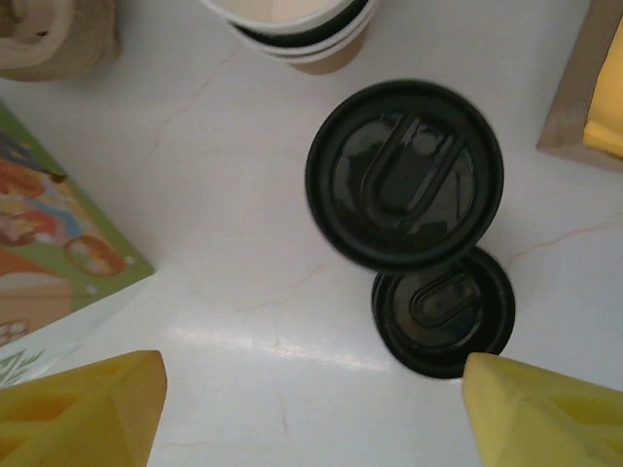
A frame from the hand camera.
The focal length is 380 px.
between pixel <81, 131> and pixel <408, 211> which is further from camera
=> pixel <81, 131>
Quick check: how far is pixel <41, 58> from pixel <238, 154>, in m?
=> about 0.133 m
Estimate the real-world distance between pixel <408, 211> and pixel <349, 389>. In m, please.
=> about 0.206 m
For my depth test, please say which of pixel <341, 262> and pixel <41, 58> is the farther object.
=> pixel <341, 262>
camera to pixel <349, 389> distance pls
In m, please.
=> about 0.314 m
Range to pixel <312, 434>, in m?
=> about 0.327 m
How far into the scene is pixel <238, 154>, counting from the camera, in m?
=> about 0.297 m
